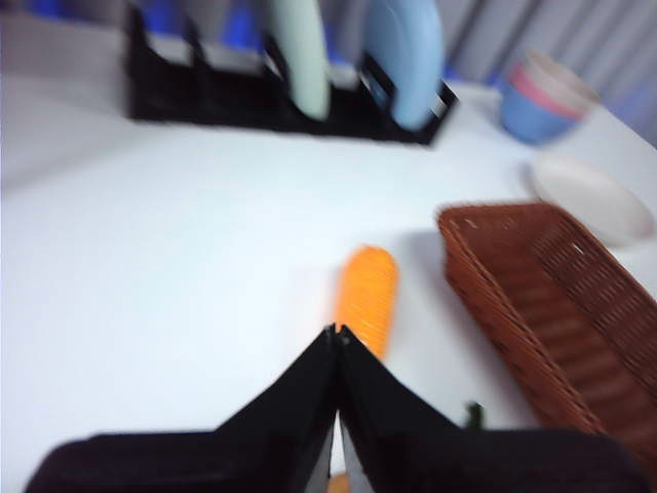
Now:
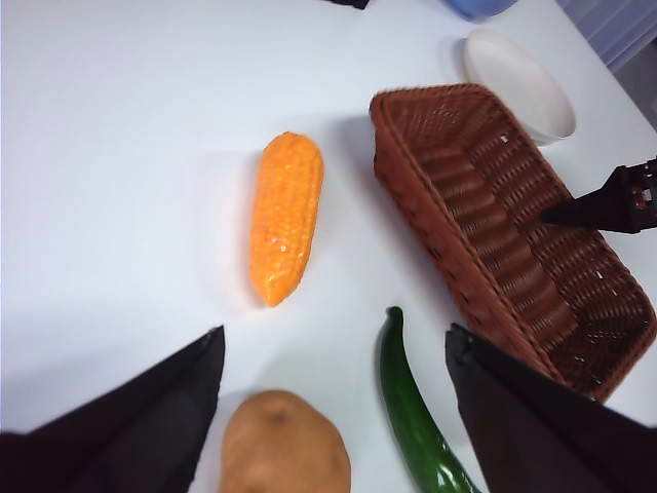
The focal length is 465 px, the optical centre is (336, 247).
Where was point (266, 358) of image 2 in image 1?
hidden
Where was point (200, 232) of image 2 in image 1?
[291, 332]
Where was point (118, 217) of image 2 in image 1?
[225, 318]
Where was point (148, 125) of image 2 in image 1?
[252, 245]
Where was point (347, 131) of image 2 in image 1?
[418, 242]
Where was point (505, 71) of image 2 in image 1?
[576, 188]
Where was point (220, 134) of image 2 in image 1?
[309, 250]
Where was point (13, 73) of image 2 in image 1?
[156, 209]
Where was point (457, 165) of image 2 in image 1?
[530, 273]
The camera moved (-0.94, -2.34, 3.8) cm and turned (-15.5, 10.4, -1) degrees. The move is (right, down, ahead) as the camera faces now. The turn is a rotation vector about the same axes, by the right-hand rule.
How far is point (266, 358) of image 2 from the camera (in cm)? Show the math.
Same point in image 1: hidden, so can't triangulate
Depth ~ 30.4 cm
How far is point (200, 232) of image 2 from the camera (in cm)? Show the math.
Same point in image 1: (291, 332)
Lens distortion: small
With the camera's turn undone = (291, 332) rotated by (15.5, -10.4, 1) degrees = (204, 204)
Parallax in y = 204 - 232 = -28 px
Pixels from centre = 204 - 247 = -43 px
Depth = (focal length * move down - pixels from centre * move ahead) / parallax = (465 * (-2.34) - (-43) * 3.8) / (-28) = (-1088.1 - (-163.4)) / (-28) = -924.7 / (-28) = 33.0 cm
